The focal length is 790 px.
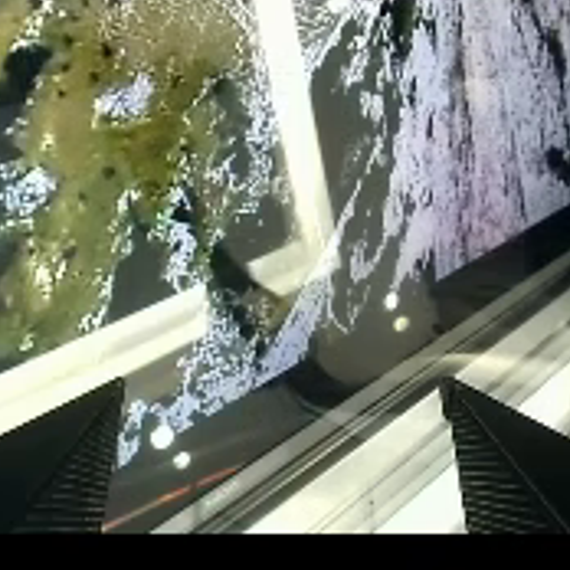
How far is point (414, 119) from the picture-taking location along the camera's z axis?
0.411m

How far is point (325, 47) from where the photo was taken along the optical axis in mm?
360

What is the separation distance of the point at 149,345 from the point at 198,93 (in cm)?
10.8

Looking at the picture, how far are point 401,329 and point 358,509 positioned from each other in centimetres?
10.0

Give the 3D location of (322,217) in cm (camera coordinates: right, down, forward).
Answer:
(1.8, -3.3, 38.6)

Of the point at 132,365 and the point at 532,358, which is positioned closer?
the point at 132,365

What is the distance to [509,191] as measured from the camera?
0.479 m

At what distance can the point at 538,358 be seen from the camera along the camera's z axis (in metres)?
0.513

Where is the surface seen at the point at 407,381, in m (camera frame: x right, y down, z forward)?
(0.069, 0.054, 0.446)

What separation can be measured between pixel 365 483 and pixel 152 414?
5.39 inches

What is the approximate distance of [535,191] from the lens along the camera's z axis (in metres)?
0.497

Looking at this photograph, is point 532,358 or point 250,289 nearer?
point 250,289

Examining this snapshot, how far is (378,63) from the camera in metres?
0.384

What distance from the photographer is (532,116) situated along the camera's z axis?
1.565ft

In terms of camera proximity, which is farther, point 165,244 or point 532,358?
point 532,358

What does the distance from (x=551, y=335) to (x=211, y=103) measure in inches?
11.92

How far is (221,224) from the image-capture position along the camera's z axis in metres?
0.347

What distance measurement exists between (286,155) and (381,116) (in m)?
0.063

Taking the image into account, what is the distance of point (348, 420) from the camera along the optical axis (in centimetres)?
42.0

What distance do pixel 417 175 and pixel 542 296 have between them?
146mm

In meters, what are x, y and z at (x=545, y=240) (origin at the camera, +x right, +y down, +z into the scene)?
(0.167, -0.029, 0.511)
